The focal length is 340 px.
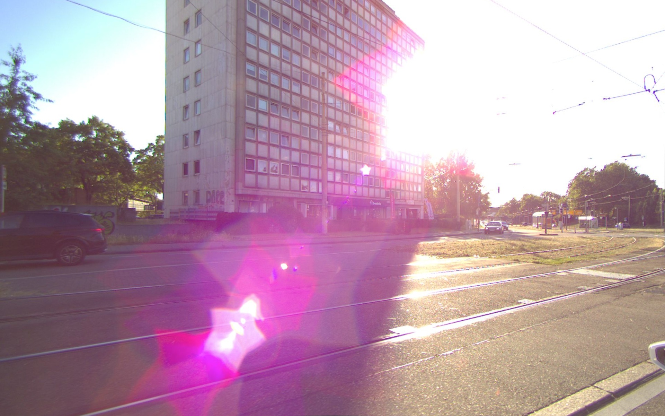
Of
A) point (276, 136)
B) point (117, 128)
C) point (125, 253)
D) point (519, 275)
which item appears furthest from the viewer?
point (117, 128)

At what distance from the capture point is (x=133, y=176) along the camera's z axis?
45.5m

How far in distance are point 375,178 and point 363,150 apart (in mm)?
5115

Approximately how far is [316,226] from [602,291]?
77.1 ft

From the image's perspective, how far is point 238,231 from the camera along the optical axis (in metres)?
23.3

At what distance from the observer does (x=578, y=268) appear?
9574 mm

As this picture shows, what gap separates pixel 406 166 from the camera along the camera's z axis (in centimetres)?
5647

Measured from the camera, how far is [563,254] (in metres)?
12.7

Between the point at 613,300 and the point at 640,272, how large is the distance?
4.67m

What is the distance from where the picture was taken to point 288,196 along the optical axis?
125 feet

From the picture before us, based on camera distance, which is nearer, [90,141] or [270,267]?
[270,267]

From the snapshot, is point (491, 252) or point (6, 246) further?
point (491, 252)

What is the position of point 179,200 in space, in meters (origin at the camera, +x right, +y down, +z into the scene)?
(-16.80, -1.07, 36.87)

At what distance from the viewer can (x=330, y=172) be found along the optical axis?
43.5 metres

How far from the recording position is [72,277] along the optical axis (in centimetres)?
779

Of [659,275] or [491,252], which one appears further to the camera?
[491,252]

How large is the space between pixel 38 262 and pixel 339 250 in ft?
34.1

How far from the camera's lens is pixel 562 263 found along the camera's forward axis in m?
10.6

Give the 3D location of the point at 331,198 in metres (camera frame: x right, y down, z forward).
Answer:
(-0.40, -1.39, 41.63)

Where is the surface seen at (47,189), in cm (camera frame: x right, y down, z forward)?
(-1456, -103, 1730)

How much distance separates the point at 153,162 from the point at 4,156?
30348 millimetres

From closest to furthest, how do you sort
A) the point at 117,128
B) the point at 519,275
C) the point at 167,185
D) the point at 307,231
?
1. the point at 519,275
2. the point at 307,231
3. the point at 167,185
4. the point at 117,128

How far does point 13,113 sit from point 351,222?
2412cm
